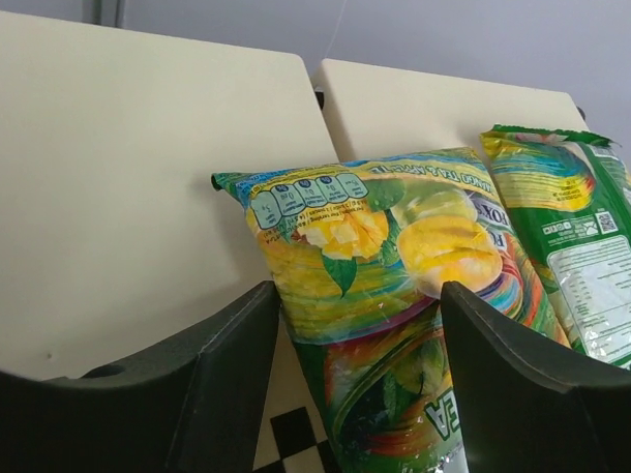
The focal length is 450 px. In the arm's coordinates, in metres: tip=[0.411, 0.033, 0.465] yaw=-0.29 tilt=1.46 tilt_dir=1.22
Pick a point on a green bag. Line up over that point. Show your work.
Green bag: at (629, 301)
Spot straight below the gripper: (361, 285)
Gap right in the image ≈ 0.154 m
Gap up in the image ≈ 0.026 m, ignoring height (the point only appears below the landing spot because of the viewpoint)
Image right, in the arm's axes = (cos(yaw), sin(yaw)) = (cos(-0.29), sin(-0.29)) = (0.958, -0.286)
Image up, in the arm's axes = (-sin(yaw), cos(yaw)) = (0.286, 0.958)
Move = gap right · image right + gap up · image up = 0.154 · (0.958, -0.286) + 0.026 · (0.286, 0.958) = (0.155, -0.019) m
Target = tip + move = (0.411, 0.033) + (0.155, -0.019) = (0.566, 0.014) m
Length of the move = √(0.155² + (-0.019)²) = 0.156 m
Lined up before the move (within 0.02 m)? 0.156 ≥ 0.02, so no
